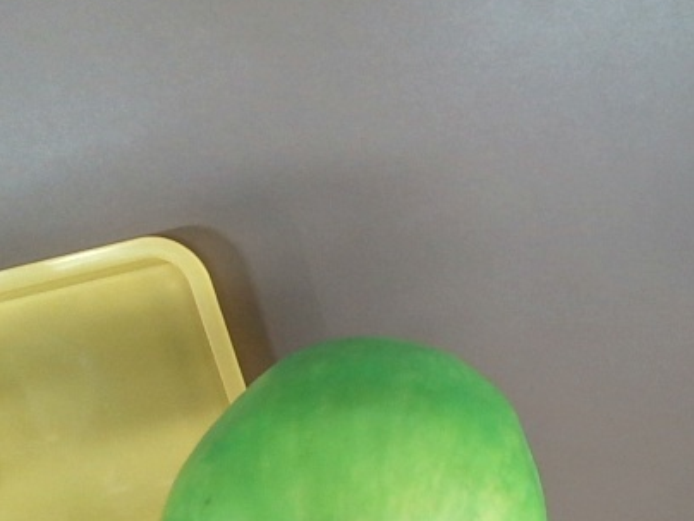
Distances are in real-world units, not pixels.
Calculate the distance from the spot at pixel (267, 459) to the spot at pixel (682, 441). Use a full sentence.
As the crow flies, the spot at pixel (267, 459) to the spot at pixel (682, 441) is 0.447 m.
What depth would a depth sensor at the camera report for the spot at pixel (353, 375)? Use a full sentence.
The image puts the spot at pixel (353, 375) at a depth of 0.129 m.
Find the distance between the spot at pixel (38, 196) and the camera. Use a full sentence.
Relative to the camera, the spot at pixel (38, 196) sits at a depth of 0.470 m.
The spot at pixel (461, 281) to the spot at pixel (38, 196), how far? Use a full sentence.
The spot at pixel (38, 196) lies at a distance from the spot at pixel (461, 281) of about 0.290 m.
Are the camera and the spot at pixel (461, 281) more than 0.2 m apart? True or false?
True.
